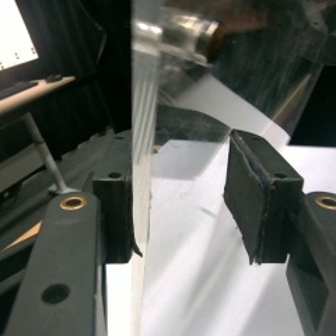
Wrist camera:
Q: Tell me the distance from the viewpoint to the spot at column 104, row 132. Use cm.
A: 282.1 centimeters
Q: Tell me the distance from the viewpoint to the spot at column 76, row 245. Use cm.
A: 6.1 centimeters
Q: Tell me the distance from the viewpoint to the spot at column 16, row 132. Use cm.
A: 191.1 centimeters
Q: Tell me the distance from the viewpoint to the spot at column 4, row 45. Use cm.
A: 167.0 centimeters
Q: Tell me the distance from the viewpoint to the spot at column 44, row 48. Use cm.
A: 216.3 centimeters
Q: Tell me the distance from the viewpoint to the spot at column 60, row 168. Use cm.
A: 236.8 centimeters
